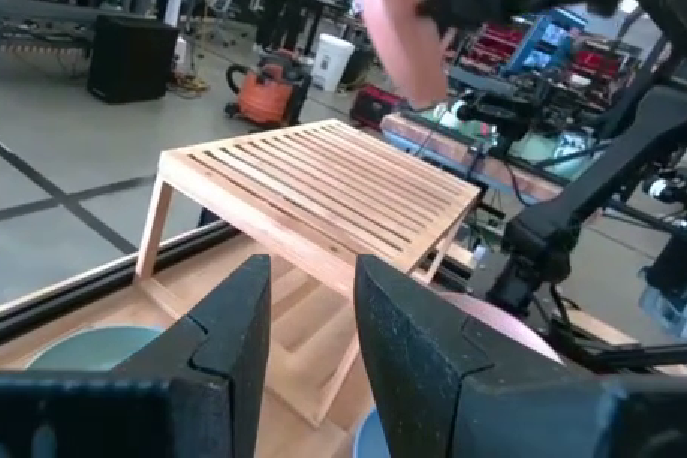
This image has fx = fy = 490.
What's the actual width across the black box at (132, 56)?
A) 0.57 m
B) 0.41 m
A
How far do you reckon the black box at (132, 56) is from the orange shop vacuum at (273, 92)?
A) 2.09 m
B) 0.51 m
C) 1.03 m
C
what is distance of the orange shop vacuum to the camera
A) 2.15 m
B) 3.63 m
B
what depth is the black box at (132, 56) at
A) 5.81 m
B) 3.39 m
B
